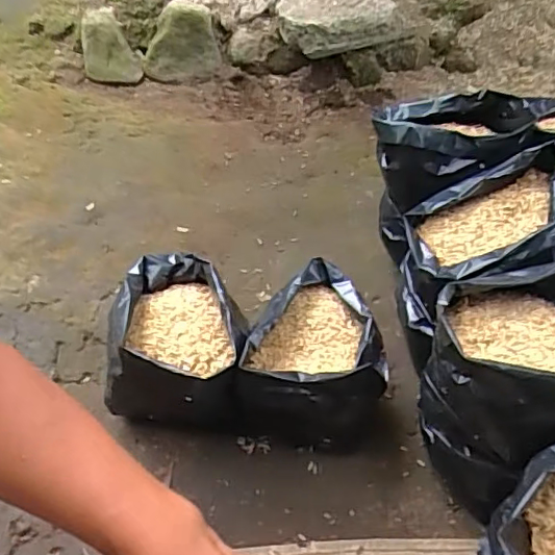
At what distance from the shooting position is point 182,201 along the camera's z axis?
31.74 inches

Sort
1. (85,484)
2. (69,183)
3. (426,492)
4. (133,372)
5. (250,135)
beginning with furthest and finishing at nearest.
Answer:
(250,135) → (69,183) → (426,492) → (133,372) → (85,484)

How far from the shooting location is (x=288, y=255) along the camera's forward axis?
2.535 feet

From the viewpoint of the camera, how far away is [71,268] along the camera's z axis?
732mm

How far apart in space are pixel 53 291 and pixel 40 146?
0.841ft

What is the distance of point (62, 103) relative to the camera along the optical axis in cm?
91.2

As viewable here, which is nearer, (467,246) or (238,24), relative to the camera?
(467,246)

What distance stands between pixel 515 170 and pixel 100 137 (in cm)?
58.8

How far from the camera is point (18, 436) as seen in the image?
0.374 metres

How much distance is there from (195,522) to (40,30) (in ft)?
2.939

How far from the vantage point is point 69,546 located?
54.6 cm

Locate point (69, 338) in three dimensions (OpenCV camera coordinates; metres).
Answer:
(-0.233, 0.068, 0.679)

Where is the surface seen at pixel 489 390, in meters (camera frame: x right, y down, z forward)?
(0.168, 0.089, 0.472)

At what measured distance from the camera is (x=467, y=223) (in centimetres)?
59.3

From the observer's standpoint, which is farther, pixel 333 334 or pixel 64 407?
pixel 333 334

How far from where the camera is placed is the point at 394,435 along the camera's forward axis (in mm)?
627

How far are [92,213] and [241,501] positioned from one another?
0.410 metres

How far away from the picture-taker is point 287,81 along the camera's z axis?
0.977 metres

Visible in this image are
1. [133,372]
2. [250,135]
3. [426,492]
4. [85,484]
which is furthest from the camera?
[250,135]

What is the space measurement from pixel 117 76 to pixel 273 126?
0.276 metres

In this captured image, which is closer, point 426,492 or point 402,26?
point 426,492

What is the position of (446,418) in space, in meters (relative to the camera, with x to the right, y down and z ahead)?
(0.151, 0.125, 0.535)

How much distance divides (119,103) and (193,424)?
58.3cm
